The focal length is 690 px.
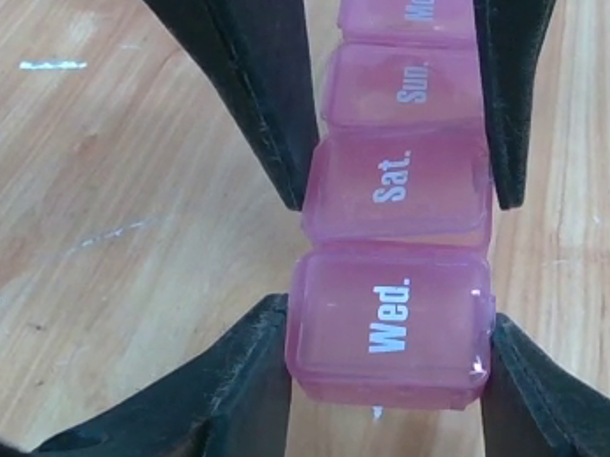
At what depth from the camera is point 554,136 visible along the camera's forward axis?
0.229m

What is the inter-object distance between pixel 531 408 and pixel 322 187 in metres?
0.070

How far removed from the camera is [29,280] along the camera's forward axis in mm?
220

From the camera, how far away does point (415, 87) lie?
158 mm

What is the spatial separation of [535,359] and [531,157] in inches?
5.26

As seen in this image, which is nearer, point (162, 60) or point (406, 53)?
point (406, 53)

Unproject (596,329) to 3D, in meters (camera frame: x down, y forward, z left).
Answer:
(0.029, 0.187, -0.083)

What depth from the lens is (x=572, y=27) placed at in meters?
0.260

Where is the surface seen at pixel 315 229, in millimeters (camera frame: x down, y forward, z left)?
(0, 143, -2)

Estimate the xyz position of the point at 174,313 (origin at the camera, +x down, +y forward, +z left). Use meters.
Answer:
(0.025, 0.207, 0.037)

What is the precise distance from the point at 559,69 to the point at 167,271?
0.157 metres

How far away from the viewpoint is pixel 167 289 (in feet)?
0.697

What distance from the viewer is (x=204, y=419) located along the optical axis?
85mm

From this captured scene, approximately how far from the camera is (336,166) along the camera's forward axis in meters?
0.147

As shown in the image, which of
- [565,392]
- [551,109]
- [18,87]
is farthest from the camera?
[18,87]

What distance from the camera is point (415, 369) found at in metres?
0.123

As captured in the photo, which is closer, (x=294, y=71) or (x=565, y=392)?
(x=565, y=392)

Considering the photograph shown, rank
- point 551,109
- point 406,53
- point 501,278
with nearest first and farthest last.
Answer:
1. point 406,53
2. point 501,278
3. point 551,109

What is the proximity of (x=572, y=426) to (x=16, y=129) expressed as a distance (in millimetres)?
232

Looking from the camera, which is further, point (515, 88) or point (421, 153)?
point (421, 153)

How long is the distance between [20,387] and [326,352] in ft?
0.365

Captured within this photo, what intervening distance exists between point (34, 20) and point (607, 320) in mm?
250

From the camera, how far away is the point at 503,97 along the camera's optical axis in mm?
114
